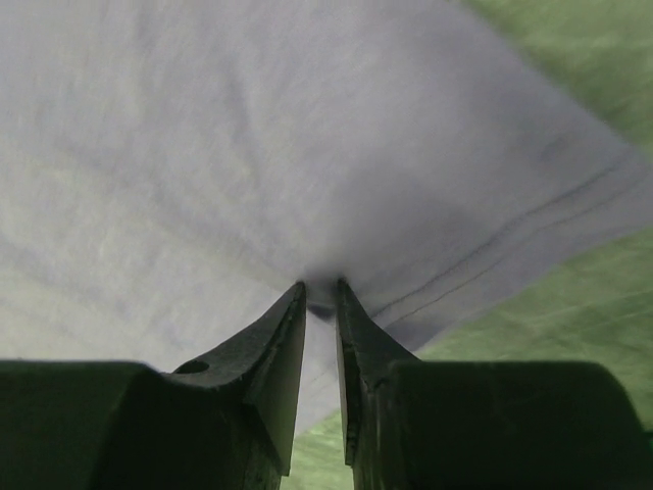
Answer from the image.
The distance from the fingertips to the cloth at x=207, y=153 is 6.3cm.
